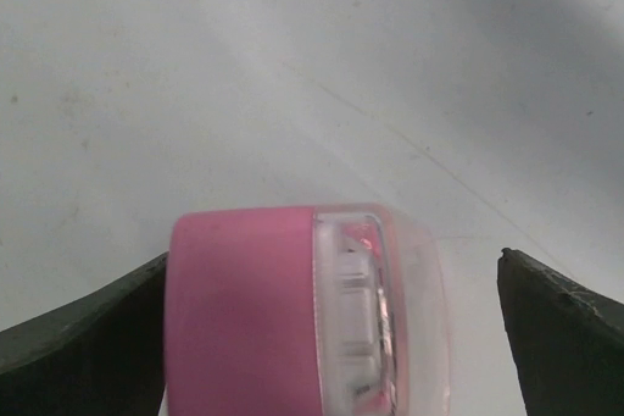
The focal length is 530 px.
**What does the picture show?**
It shows a close-up of a rounded pink object with a transparent part, on a pale, slightly marked surface with dark gripper fingers at either side.

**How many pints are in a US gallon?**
There are 8 US pints in a US gallon.

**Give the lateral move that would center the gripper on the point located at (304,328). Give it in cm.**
0.6 left

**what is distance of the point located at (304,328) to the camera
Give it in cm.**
8.3

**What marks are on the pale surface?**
It has small dark specks, faint smudges and a thin diagonal line.

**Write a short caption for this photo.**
A pink and clear plastic object sits between two dark gripper fingers.

